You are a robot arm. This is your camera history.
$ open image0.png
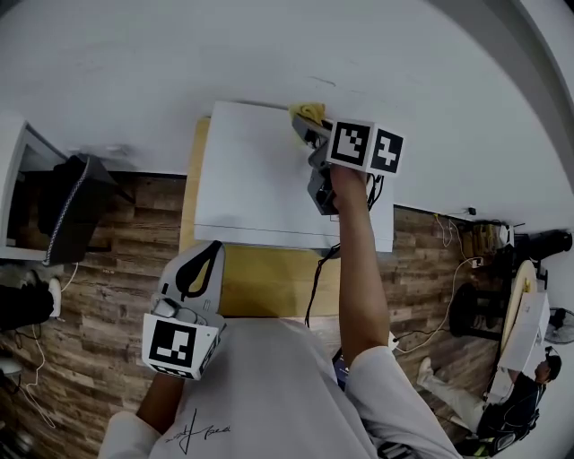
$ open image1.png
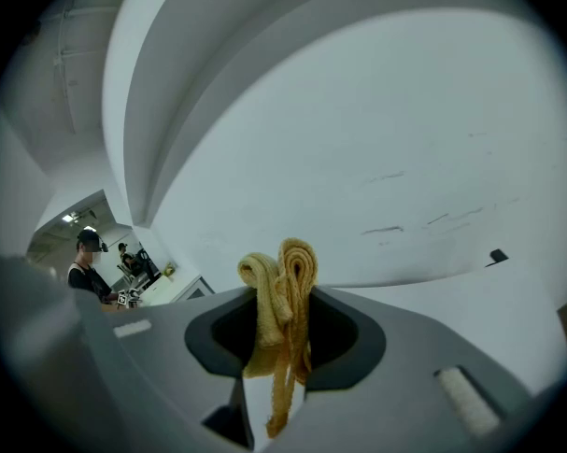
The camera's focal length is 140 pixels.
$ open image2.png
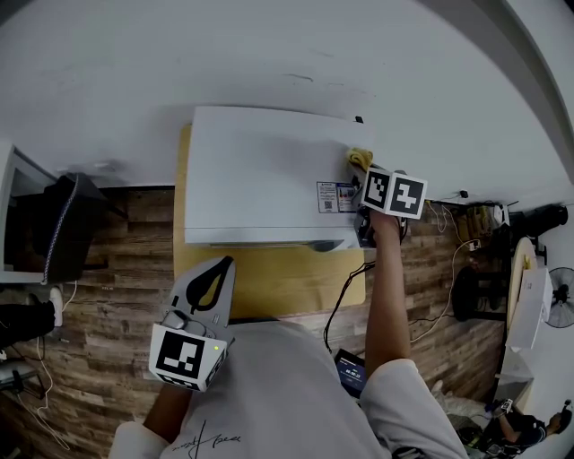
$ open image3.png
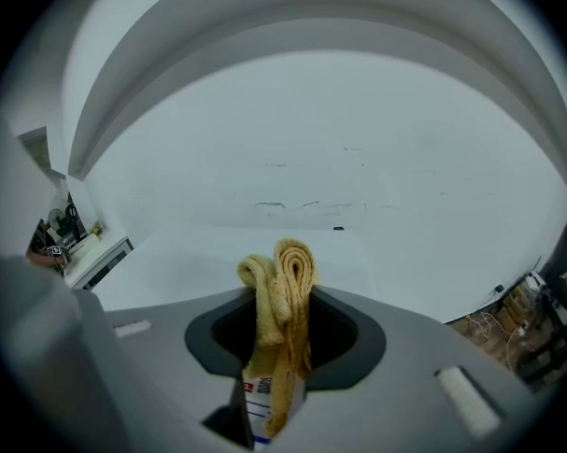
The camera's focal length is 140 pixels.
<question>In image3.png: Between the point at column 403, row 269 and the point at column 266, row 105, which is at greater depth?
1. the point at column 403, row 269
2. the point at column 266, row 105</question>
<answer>1.</answer>
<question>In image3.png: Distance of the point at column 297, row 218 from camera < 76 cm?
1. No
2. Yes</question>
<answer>2.</answer>
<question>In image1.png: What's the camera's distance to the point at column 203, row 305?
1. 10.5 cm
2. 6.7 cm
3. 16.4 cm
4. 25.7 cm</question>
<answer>2.</answer>
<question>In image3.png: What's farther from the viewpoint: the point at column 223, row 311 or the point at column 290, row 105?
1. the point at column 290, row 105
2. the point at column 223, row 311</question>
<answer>1.</answer>
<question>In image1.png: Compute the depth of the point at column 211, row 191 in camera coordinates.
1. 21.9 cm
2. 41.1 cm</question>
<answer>2.</answer>
